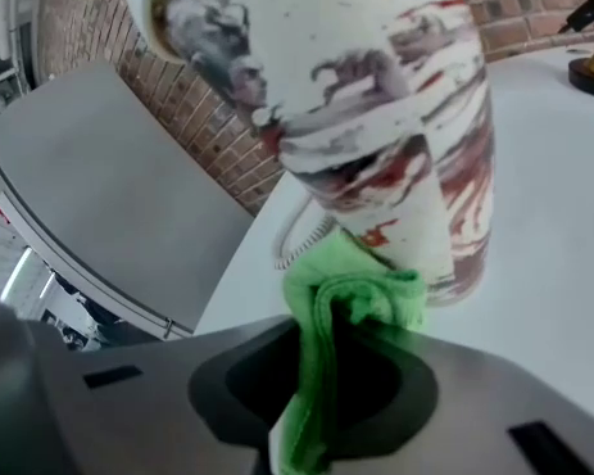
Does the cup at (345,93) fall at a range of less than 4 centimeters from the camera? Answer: Yes
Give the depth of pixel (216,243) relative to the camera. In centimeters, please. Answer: 69.3 centimeters
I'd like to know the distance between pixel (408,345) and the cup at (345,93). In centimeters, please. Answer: 8.3 centimeters
